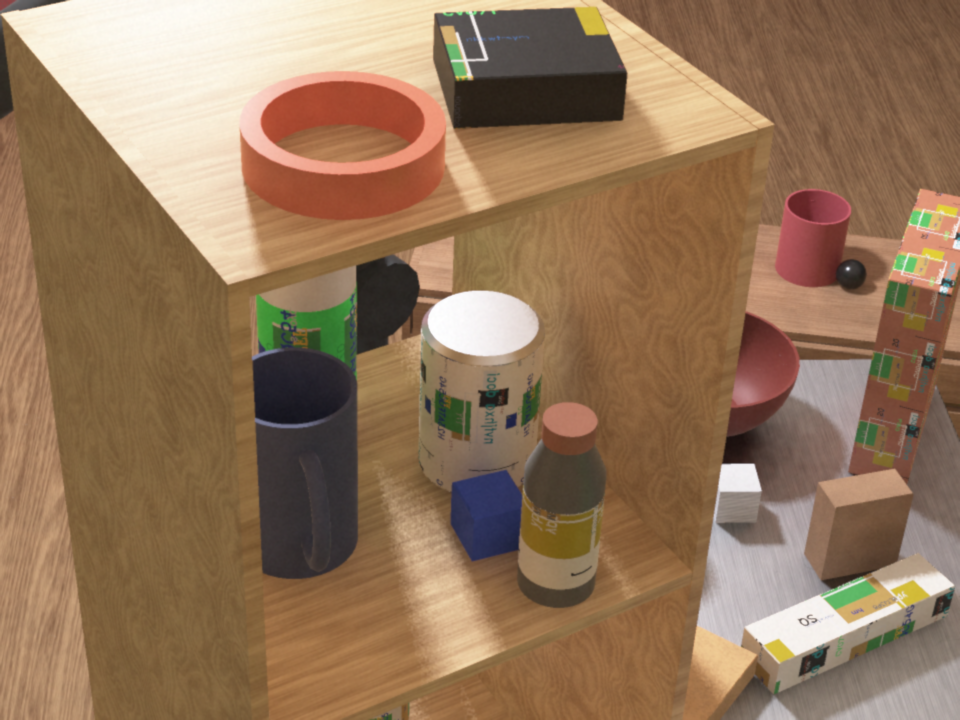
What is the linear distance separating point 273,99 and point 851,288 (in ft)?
5.90

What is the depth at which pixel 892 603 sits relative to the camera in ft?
4.79

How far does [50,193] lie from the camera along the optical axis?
3.229 feet

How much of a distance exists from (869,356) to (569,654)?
130.8 cm

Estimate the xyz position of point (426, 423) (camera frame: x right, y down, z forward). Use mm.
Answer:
(-33, 39, 1110)

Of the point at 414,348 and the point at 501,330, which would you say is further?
the point at 414,348

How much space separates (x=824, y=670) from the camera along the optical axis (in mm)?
1443

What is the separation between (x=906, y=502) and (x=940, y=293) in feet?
0.57

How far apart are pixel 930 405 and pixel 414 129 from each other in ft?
3.23

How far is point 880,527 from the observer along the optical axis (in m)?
1.51

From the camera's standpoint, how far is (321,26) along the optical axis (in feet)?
3.18

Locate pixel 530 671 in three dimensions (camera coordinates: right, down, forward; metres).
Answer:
(0.037, 0.227, 1.325)

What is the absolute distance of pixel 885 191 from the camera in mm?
3569

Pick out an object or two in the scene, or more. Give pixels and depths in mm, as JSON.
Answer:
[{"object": "can", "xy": [479, 387], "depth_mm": 1069}]

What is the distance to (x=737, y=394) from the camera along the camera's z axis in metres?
1.72

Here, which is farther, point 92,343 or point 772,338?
point 772,338

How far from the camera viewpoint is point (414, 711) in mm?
1383

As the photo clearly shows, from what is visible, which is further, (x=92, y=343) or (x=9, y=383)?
(x=9, y=383)
